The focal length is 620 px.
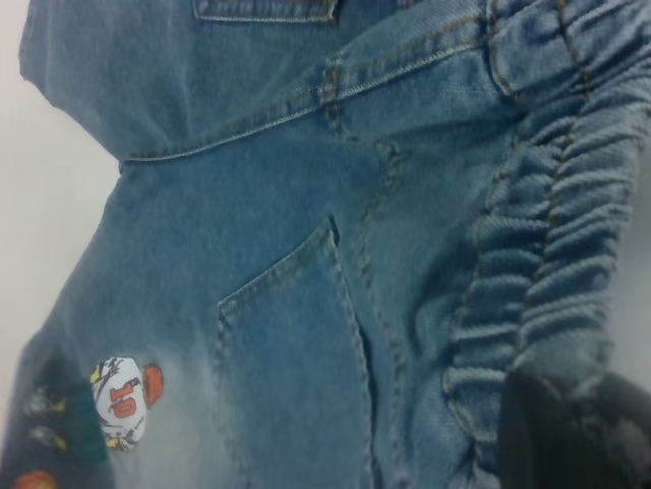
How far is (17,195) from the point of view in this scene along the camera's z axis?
1.899 feet
